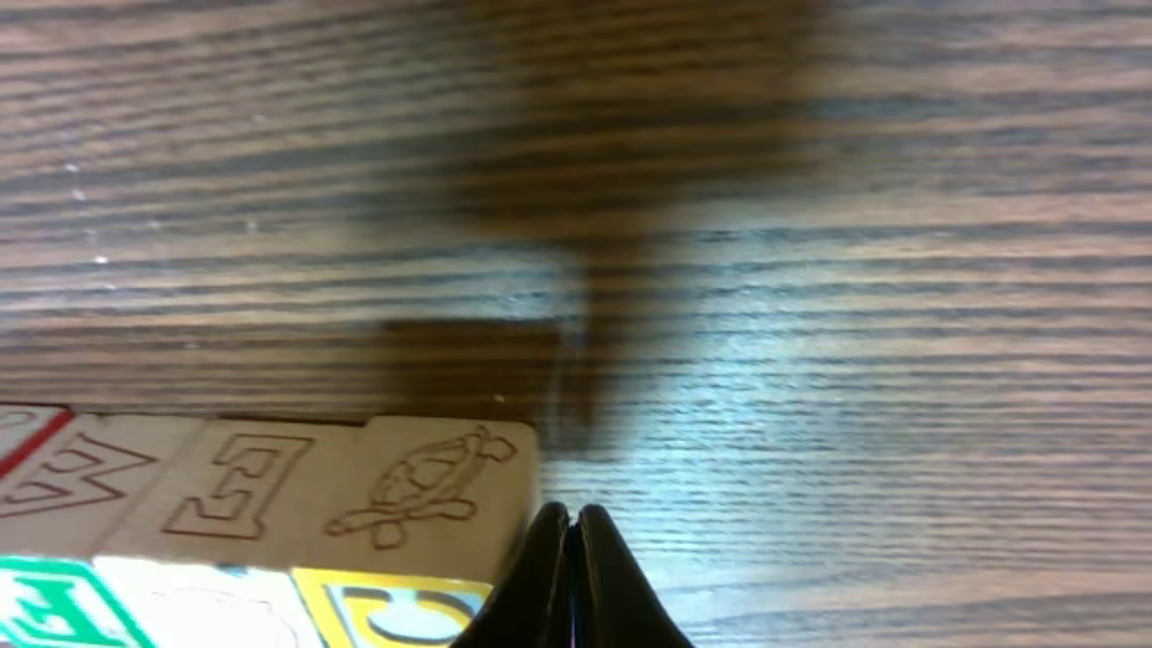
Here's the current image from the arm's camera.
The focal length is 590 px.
**Question:** If this camera image were flipped horizontally once, which side of the pale block at pixel (434, 504) would the red-edged block at pixel (29, 422) be on: right or left?
**Answer:** right

**Question:** If the photo is rotated 180 degrees, on which side of the red-edged block at pixel (29, 422) does the pale block at pixel (434, 504) appear, left or right?
**Answer:** left

